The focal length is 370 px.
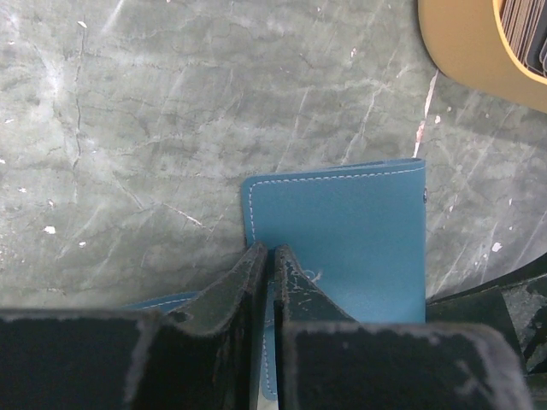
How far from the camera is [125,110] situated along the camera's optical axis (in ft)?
0.422

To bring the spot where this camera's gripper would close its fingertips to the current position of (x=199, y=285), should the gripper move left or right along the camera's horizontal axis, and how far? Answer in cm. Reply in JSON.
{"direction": "left", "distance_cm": 3.0}

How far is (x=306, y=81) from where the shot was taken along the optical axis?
0.152m

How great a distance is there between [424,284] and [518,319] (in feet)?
0.207

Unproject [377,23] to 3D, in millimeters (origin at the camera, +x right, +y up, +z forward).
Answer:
(45, 79, 158)

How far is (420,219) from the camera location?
0.496 feet

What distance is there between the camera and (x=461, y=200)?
0.201m

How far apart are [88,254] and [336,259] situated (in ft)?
0.309

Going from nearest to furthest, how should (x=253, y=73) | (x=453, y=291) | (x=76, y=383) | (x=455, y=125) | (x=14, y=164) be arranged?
(x=76, y=383) → (x=14, y=164) → (x=253, y=73) → (x=455, y=125) → (x=453, y=291)

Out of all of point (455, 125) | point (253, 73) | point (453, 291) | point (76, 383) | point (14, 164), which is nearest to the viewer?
point (76, 383)

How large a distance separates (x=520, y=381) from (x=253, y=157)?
0.128 meters

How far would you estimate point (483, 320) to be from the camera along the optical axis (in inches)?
7.19

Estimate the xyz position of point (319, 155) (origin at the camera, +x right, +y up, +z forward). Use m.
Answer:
(0.020, 0.022, 0.161)

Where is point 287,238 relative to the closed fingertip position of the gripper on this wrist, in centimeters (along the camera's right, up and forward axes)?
(0.7, 0.5, 0.0)

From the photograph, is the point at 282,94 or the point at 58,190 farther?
the point at 282,94

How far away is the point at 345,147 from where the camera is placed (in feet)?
0.543

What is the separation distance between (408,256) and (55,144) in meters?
0.139

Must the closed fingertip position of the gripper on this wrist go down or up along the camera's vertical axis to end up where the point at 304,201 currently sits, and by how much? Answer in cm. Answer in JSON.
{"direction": "up", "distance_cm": 2.0}

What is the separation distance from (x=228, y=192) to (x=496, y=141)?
15.6 cm

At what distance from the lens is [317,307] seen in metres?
0.083

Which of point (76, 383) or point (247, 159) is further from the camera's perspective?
point (247, 159)

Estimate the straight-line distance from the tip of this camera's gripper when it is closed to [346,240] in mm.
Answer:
31

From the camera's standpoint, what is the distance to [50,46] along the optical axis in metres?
0.117

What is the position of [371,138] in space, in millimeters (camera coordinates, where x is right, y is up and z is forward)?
(45, 31, 170)

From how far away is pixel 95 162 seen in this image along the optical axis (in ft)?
0.423

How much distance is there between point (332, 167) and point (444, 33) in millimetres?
72
